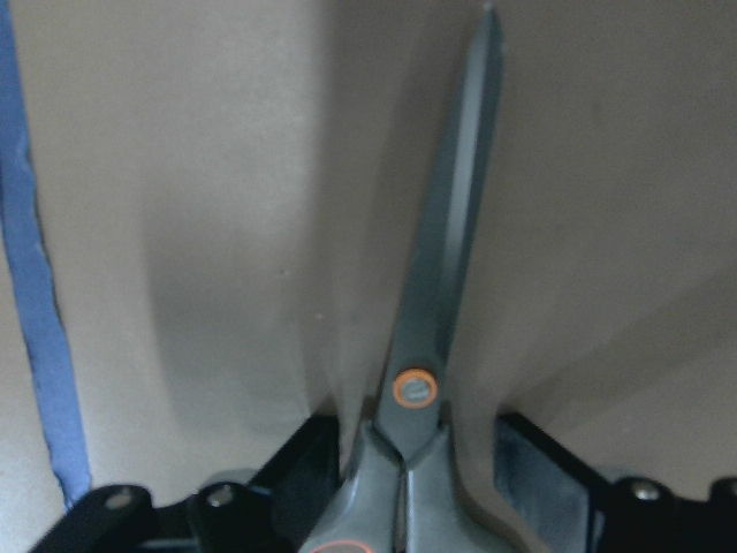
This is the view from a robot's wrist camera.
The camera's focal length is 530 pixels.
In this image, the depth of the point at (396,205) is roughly 11.8 cm.
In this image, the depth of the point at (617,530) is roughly 8.8 cm.
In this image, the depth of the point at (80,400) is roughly 14.3 cm.
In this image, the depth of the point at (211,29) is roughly 10.2 cm.
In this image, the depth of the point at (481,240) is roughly 12.1 cm.
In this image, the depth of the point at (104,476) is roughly 15.6 cm.
